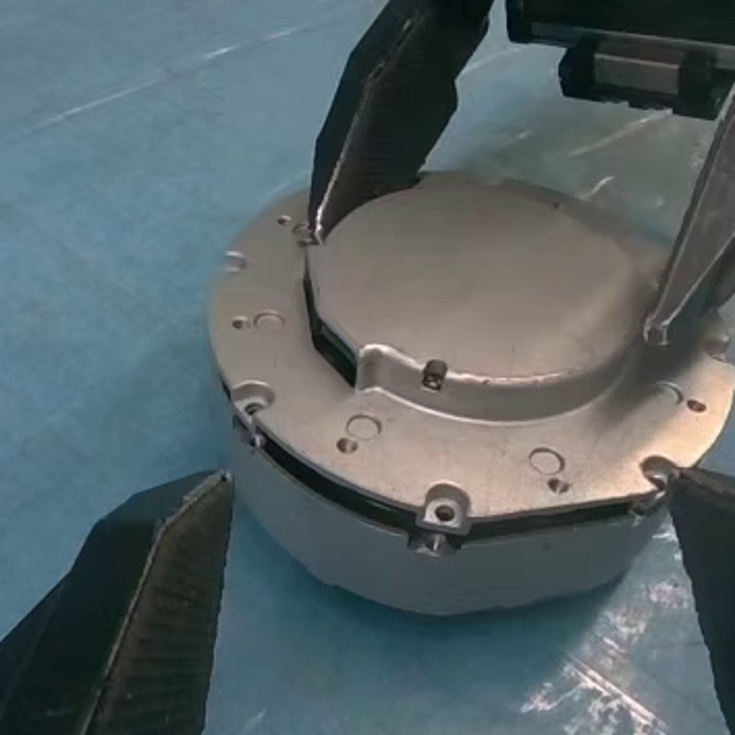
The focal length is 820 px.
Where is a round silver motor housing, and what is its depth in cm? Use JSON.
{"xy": [455, 418], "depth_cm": 13.1}
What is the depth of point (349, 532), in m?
0.127
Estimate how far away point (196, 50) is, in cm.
29.1
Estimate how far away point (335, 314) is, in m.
0.139
